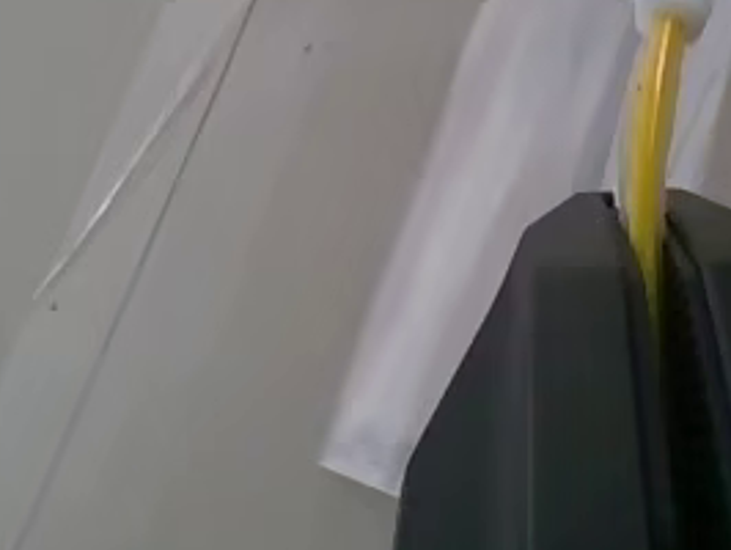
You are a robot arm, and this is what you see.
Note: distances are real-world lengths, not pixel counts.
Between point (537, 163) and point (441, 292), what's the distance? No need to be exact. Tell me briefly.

Roughly 3 cm in a straight line.

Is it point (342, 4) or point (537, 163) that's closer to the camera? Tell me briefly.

point (537, 163)

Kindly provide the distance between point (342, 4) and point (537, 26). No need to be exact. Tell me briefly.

Around 5 cm, point to point.

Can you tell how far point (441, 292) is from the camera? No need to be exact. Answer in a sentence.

That's 20 cm.

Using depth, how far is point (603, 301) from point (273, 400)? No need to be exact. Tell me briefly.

approx 15 cm

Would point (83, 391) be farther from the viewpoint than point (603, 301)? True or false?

True.

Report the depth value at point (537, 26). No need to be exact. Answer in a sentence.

The depth is 22 cm.

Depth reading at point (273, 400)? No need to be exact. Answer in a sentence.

Its depth is about 22 cm.

